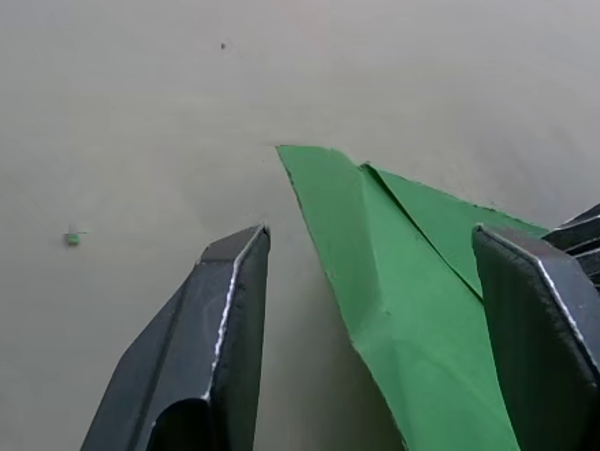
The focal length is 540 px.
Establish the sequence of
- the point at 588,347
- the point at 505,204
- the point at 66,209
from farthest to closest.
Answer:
the point at 505,204, the point at 66,209, the point at 588,347

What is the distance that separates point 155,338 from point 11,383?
5.7cm

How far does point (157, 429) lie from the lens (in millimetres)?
59

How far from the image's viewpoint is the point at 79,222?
132 millimetres

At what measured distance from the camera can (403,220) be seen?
16.4 centimetres

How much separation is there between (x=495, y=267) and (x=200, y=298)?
0.156 feet

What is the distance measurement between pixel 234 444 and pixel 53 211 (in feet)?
0.29

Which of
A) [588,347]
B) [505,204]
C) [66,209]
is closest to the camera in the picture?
[588,347]

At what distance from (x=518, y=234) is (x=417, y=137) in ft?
0.35

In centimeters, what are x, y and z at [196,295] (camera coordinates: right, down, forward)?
(-1.4, 0.9, 7.3)

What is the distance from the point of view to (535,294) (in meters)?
0.07

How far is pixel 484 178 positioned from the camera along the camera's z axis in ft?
0.63

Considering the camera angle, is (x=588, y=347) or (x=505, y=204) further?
(x=505, y=204)

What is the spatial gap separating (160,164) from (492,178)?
0.388 feet

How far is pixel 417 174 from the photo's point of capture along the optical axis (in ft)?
0.59

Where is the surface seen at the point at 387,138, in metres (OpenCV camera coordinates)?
(0.030, -0.030, 0.184)

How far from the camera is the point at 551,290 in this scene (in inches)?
2.71

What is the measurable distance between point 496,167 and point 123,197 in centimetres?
13.3

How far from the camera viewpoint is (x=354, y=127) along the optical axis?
0.18m

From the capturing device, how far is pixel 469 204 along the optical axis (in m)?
0.18

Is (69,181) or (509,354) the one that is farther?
(69,181)

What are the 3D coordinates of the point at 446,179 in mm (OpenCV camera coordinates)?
(51, -16, 184)

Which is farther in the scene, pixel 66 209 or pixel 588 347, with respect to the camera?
pixel 66 209
